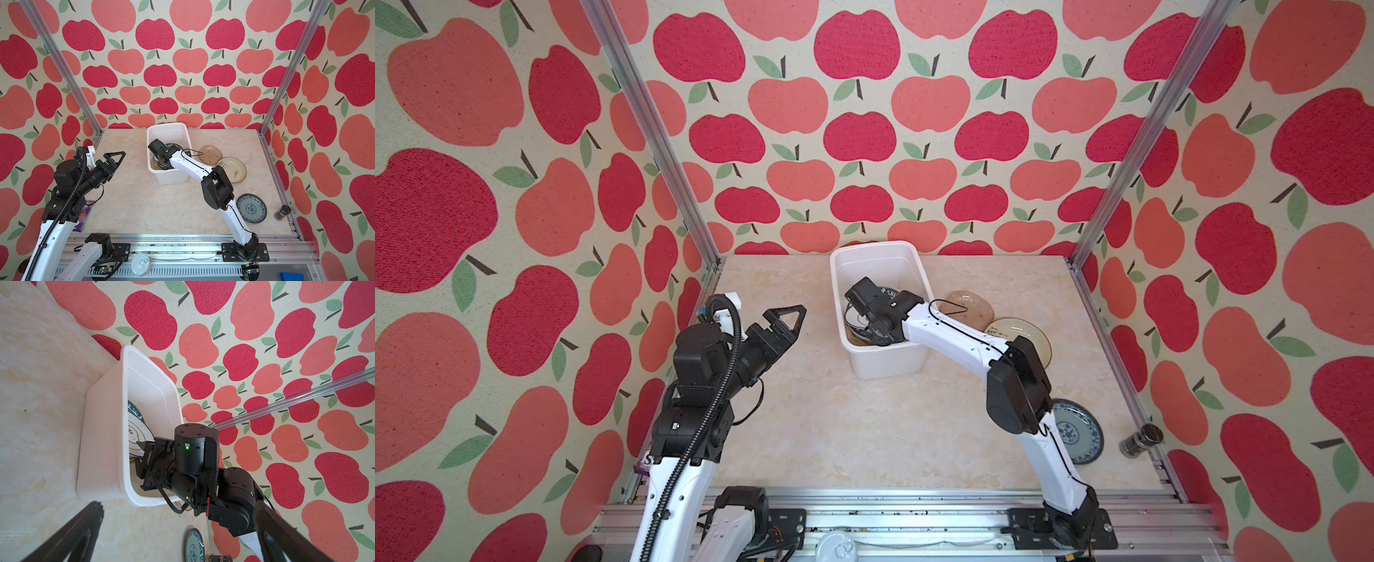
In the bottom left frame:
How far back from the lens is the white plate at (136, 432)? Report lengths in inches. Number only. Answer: 18.4
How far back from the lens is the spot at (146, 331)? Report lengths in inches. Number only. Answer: 20.7
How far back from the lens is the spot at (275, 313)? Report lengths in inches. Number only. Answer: 21.4
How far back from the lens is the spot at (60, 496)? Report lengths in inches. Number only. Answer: 11.8
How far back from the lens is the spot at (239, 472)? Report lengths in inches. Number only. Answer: 10.3
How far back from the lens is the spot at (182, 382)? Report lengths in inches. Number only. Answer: 29.0
